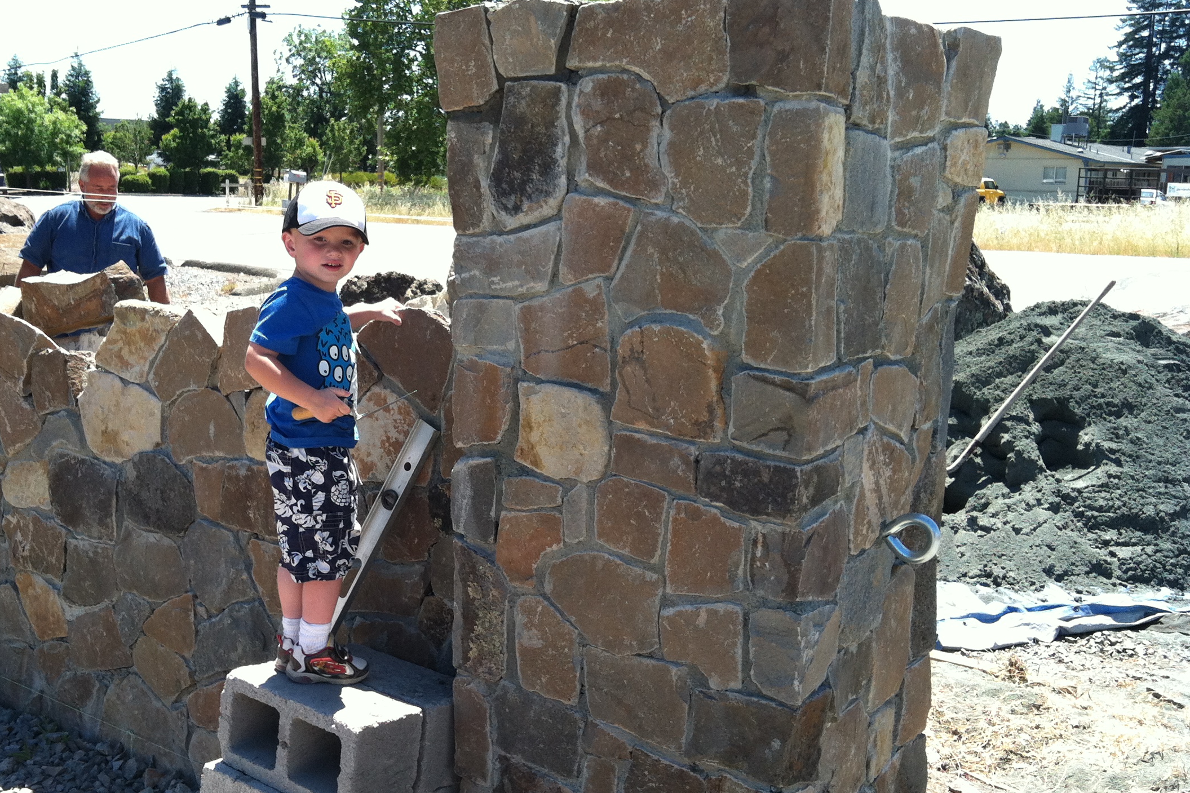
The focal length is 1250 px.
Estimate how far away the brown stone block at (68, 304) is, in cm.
504.3
